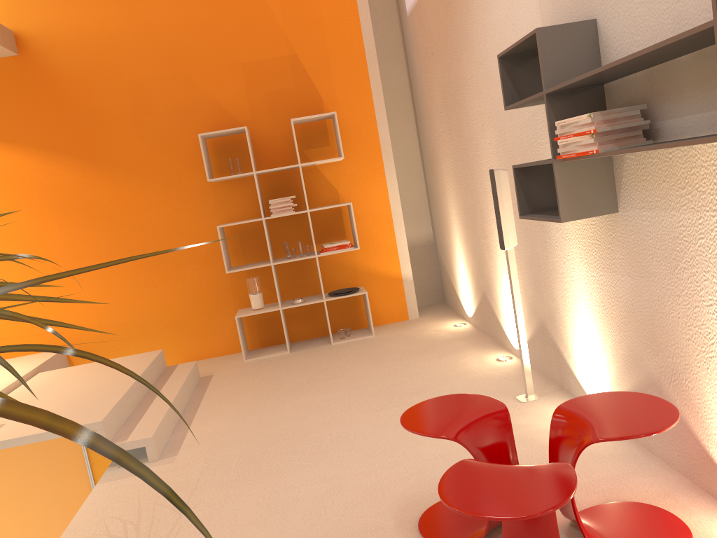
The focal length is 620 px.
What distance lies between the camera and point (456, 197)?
16.9 ft

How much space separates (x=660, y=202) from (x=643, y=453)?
1.14 metres

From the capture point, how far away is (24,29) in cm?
534

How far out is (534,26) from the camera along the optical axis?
3.08m

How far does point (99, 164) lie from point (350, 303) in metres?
2.59

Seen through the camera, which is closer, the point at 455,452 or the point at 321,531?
the point at 321,531

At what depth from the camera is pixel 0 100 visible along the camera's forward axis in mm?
5389

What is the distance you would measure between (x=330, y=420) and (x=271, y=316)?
227 cm

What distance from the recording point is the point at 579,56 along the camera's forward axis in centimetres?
251

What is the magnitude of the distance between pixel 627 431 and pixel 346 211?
410 cm

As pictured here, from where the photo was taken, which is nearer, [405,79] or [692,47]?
[692,47]

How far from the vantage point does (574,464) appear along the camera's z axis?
6.61ft

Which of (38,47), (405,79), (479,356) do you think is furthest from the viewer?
(405,79)

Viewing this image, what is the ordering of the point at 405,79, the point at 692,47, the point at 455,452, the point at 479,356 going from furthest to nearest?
the point at 405,79 > the point at 479,356 > the point at 455,452 > the point at 692,47

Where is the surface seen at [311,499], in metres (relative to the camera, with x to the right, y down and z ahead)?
(-0.21, 1.04, 2.81)

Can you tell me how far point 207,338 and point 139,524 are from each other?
9.95 feet

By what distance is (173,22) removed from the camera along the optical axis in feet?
17.9

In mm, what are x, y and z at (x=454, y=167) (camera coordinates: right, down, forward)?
(780, -825, 5029)

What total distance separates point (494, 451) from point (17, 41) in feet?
17.5

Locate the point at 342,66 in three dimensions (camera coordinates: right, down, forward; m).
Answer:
(-0.15, -1.85, 5.65)

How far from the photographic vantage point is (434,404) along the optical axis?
97.3 inches

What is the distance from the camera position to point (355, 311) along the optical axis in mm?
5931
